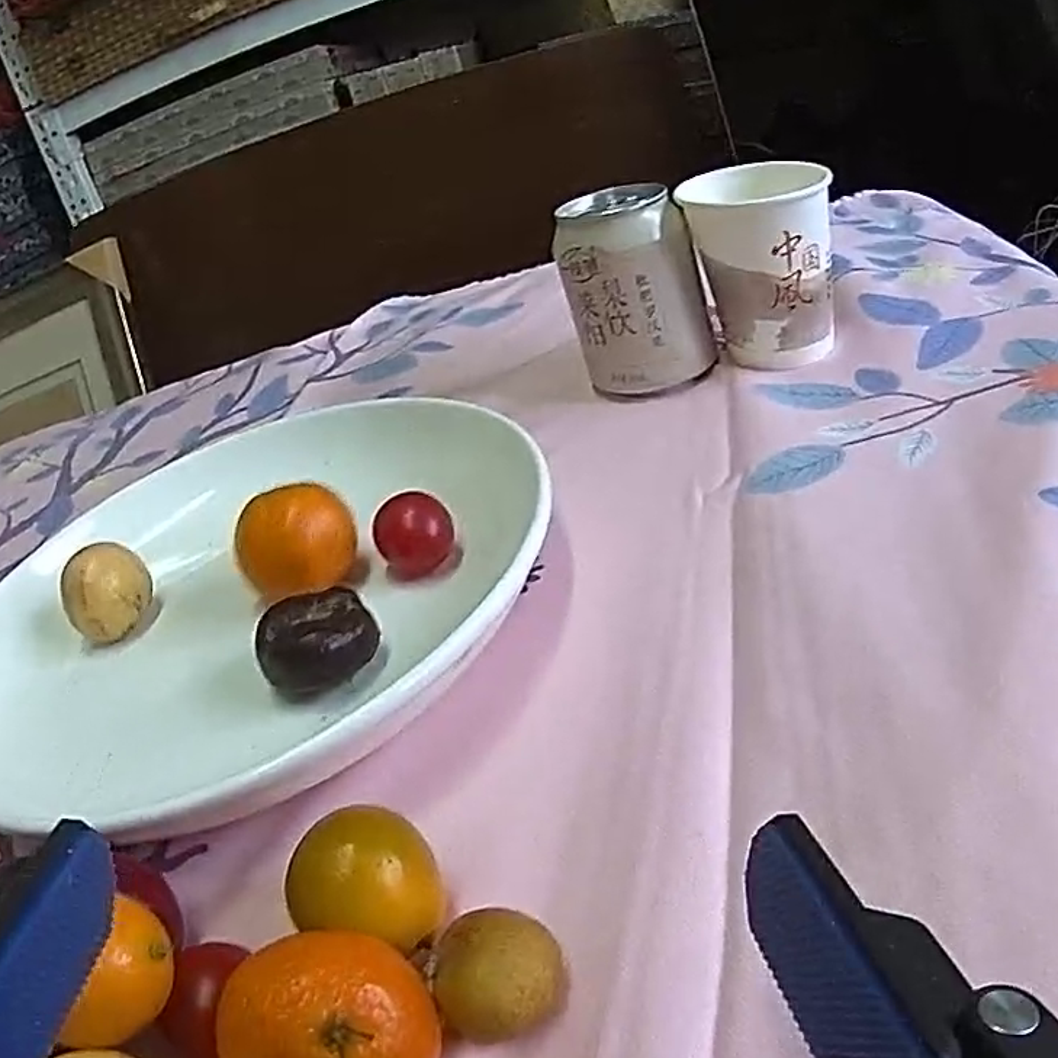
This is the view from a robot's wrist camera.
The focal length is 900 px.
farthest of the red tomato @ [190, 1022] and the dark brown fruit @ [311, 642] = dark brown fruit
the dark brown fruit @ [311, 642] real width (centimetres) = 3.9
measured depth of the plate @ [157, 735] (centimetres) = 29.6
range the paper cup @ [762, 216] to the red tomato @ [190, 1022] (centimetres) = 34.9
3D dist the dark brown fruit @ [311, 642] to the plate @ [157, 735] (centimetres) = 6.9
